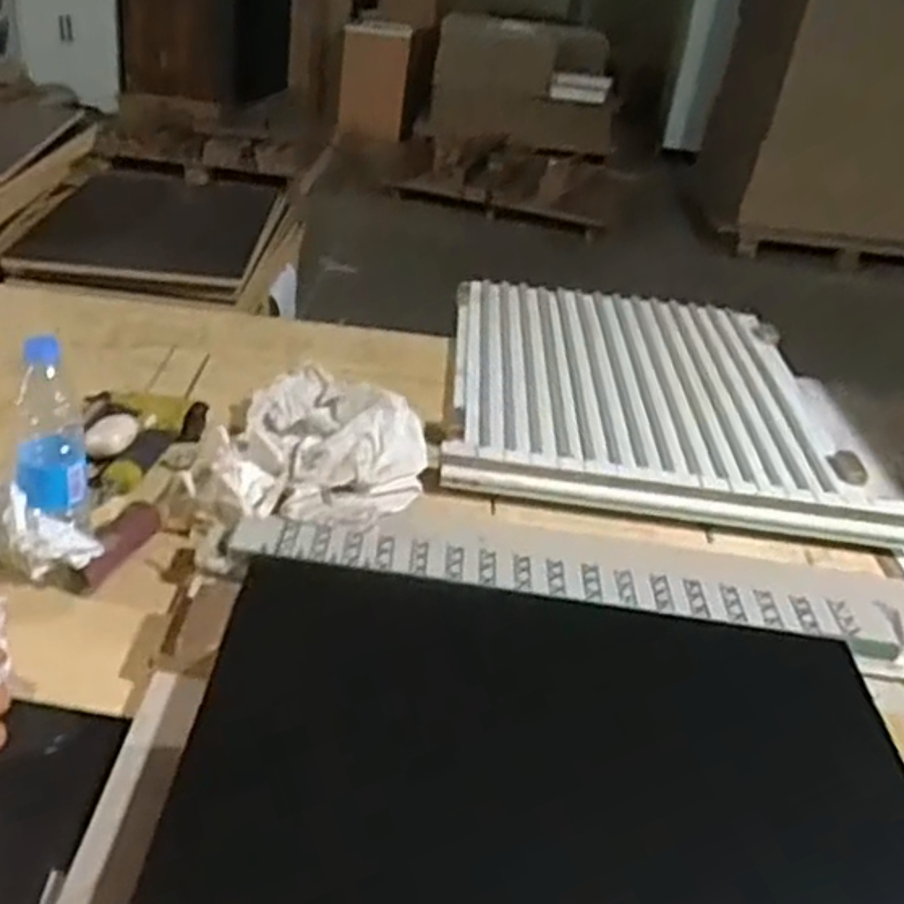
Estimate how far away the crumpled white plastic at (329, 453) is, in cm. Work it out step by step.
Opposite edges: (202, 457), (429, 455)
Physical span ≈ 25.8 cm
Span in pixels = √((429 - 202)² + (457 - 455)²) = 227 px
Focal length ≈ 960 px
Distance from the camera = focal length × physical span / span in pixels = 960 × 25.8 / 227 = 109.1 cm
